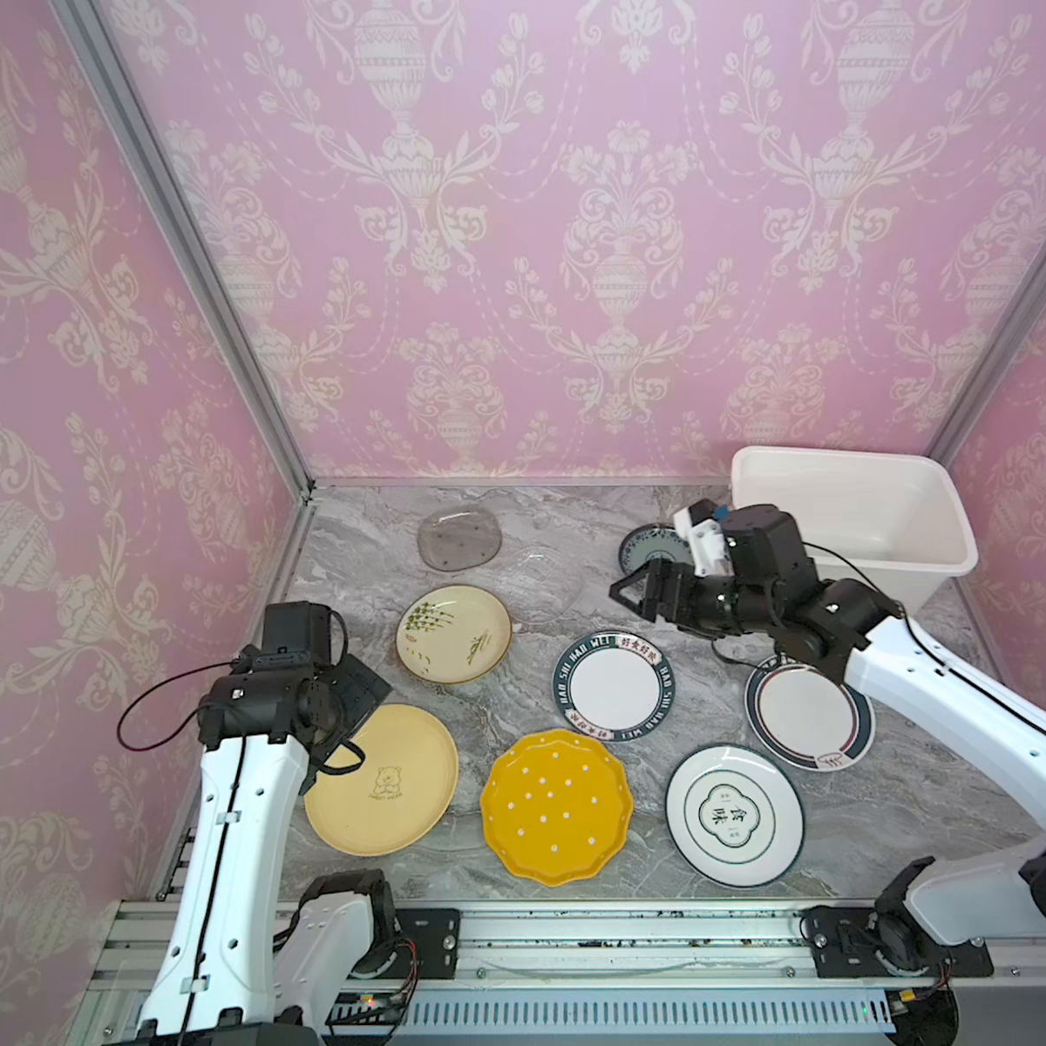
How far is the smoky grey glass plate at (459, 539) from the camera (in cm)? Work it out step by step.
True size ≈ 14.6 cm
Opposite edges: (417, 539), (501, 539)
Apparent size = 501 - 417 = 84 px
Focal length ≈ 650 px
Distance = focal length * true size / apparent size = 650 * 14.6 / 84 = 113.0 cm
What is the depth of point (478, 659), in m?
0.991
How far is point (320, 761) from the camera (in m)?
0.661
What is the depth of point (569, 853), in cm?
80.7
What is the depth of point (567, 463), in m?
1.246
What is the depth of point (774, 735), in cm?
91.3
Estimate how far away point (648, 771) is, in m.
0.887
